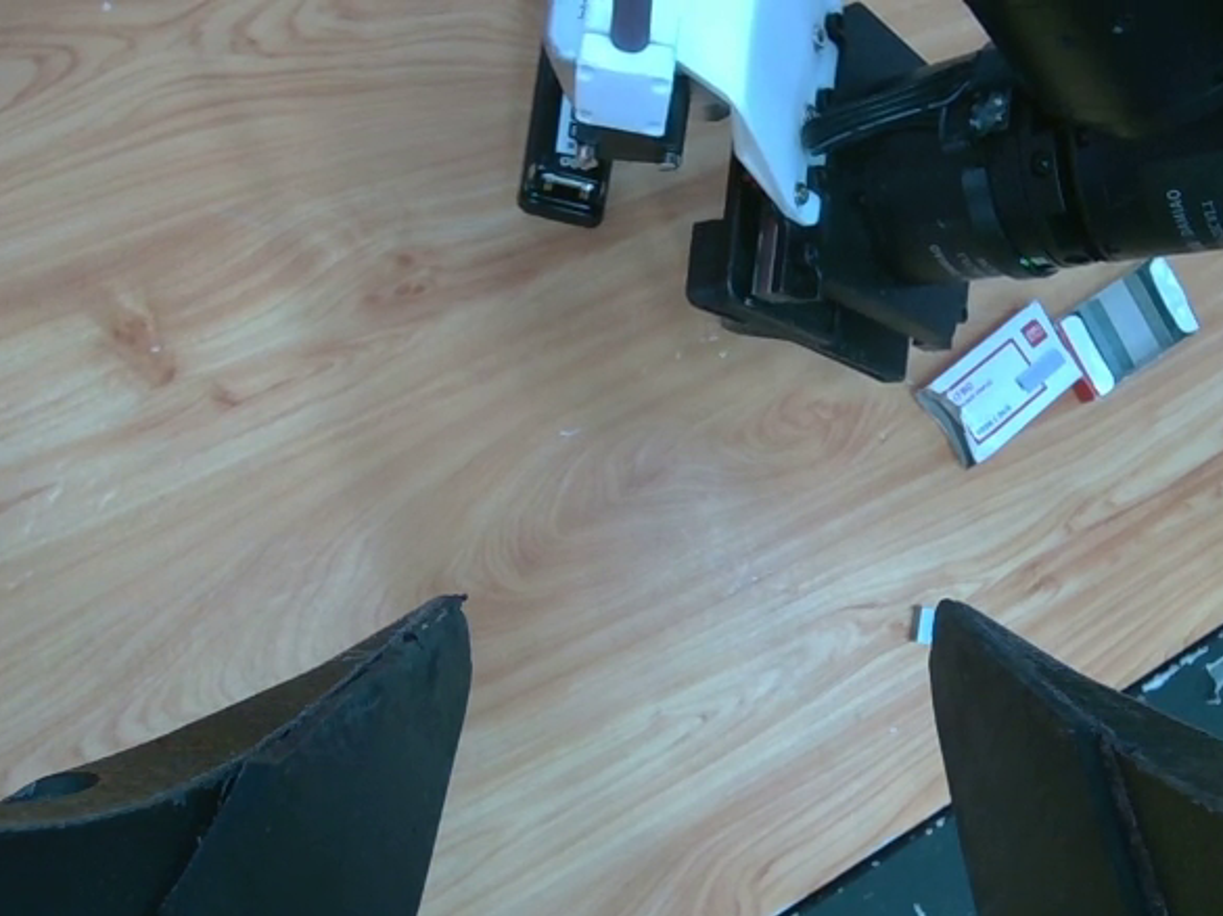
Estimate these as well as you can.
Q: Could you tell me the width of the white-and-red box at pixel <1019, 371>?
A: about 0.038 m
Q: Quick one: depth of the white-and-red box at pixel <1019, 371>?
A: about 0.377 m
